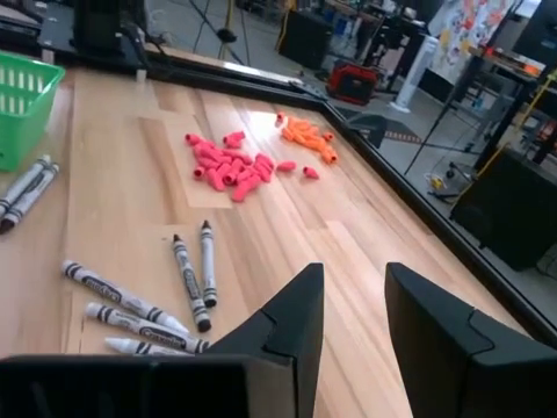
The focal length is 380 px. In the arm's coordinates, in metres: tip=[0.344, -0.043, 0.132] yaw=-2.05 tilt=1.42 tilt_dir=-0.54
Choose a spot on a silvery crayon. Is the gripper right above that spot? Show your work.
Silvery crayon: pixel (42, 180)
Where the gripper would land: below the image
Offset right in the image ≈ -0.196 m
Offset up in the image ≈ 0.179 m
Image right, in the arm's axes = (cos(yaw), sin(yaw)) = (cos(-2.05), sin(-2.05)) = (-0.461, -0.887)
Image up, in the arm's axes = (-sin(yaw), cos(yaw)) = (0.887, -0.461)
Move = offset right × image right + offset up × image up = -0.196 × (-0.461, -0.887) + 0.179 × (0.887, -0.461) = (0.249, 0.091) m
New position = tip + move = (0.344, -0.043) + (0.249, 0.091) = (0.593, 0.048) m
Length of the move = √(0.249² + 0.091²) = 0.265 m
Lined up (within 0.02 m)? 0.265 ≥ 0.02, so no
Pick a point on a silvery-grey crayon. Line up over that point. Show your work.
Silvery-grey crayon: pixel (76, 272)
Where the gripper would land: below the image
Offset right in the image ≈ -0.129 m
Offset up in the image ≈ 0.100 m
Image right, in the arm's axes = (cos(yaw), sin(yaw)) = (cos(-2.05), sin(-2.05)) = (-0.461, -0.887)
Image up, in the arm's axes = (-sin(yaw), cos(yaw)) = (0.887, -0.461)
Move = offset right × image right + offset up × image up = -0.129 × (-0.461, -0.887) + 0.100 × (0.887, -0.461) = (0.148, 0.068) m
New position = tip + move = (0.344, -0.043) + (0.148, 0.068) = (0.492, 0.025) m
Length of the move = √(0.148² + 0.068²) = 0.163 m
Lined up before moving (within 0.02 m)? 0.163 ≥ 0.02, so no
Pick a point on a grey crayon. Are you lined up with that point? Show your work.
Grey crayon: pixel (202, 319)
Where the gripper would land: below the image
Offset right in the image ≈ -0.045 m
Offset up in the image ≈ 0.088 m
Image right, in the arm's axes = (cos(yaw), sin(yaw)) = (cos(-2.05), sin(-2.05)) = (-0.461, -0.887)
Image up, in the arm's axes = (-sin(yaw), cos(yaw)) = (0.887, -0.461)
Move = offset right × image right + offset up × image up = -0.045 × (-0.461, -0.887) + 0.088 × (0.887, -0.461) = (0.099, -0.001) m
New position = tip + move = (0.344, -0.043) + (0.099, -0.001) = (0.443, -0.044) m
Length of the move = √(0.099² + (-0.001)²) = 0.099 m
Lined up (within 0.02 m)? 0.099 ≥ 0.02, so no
